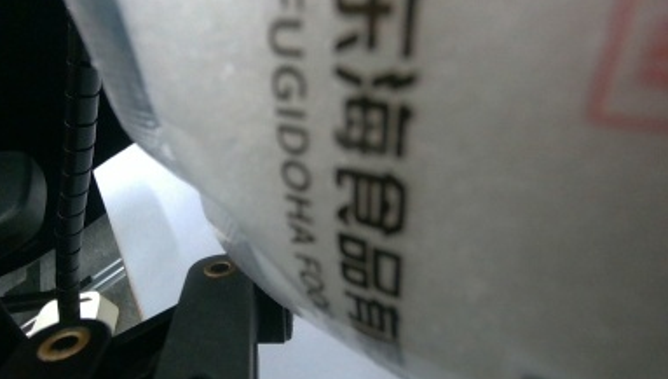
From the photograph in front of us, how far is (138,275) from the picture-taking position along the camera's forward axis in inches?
9.85

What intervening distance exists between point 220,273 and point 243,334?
23mm

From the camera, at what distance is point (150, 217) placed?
0.280 m

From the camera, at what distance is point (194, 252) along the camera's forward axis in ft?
0.815

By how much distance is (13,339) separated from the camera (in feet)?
0.844

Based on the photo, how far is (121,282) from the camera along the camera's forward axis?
1.119 metres

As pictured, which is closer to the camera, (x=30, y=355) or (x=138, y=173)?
(x=30, y=355)

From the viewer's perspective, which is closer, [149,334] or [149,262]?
[149,334]

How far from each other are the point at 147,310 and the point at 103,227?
123.7 cm

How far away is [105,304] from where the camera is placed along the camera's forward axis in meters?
1.030

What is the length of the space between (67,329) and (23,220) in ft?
0.545

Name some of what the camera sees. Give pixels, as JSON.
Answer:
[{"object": "coiled cable", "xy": [75, 170]}]

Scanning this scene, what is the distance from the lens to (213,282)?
0.087m

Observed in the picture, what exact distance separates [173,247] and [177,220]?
0.073ft

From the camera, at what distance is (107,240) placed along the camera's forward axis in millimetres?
1242

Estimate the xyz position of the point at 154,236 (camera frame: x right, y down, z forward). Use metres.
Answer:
(-0.129, 0.034, 0.267)

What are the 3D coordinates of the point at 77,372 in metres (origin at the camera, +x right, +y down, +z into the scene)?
(-0.043, 0.031, 0.062)

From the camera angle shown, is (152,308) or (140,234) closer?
(152,308)
